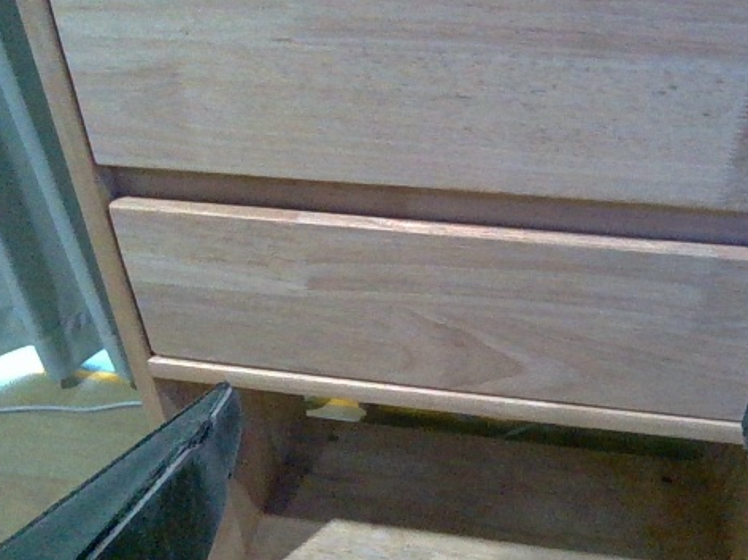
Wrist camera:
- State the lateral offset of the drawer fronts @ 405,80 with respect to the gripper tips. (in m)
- 0.024 m left.
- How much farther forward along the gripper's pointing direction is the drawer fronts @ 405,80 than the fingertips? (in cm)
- I'd say 27.1 cm.
